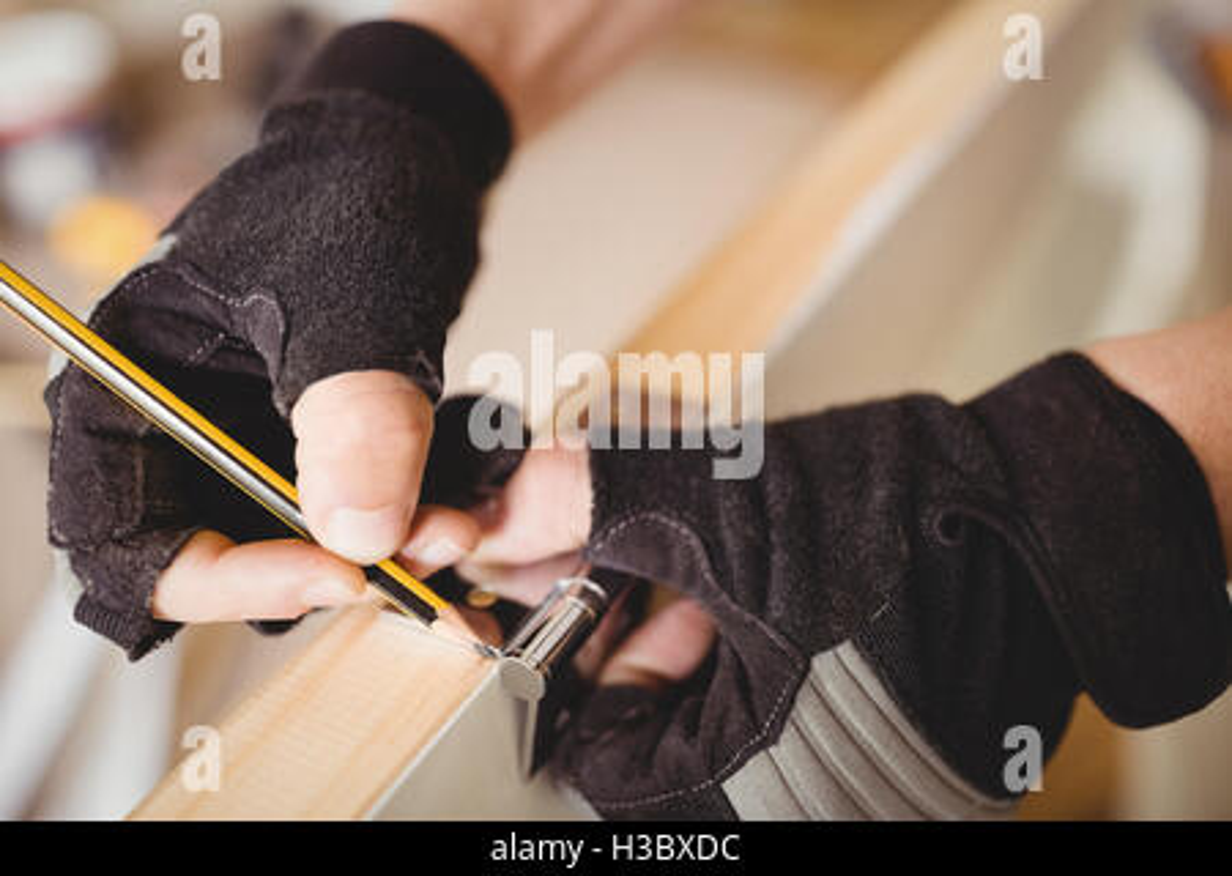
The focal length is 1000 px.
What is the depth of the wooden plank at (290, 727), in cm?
29.9
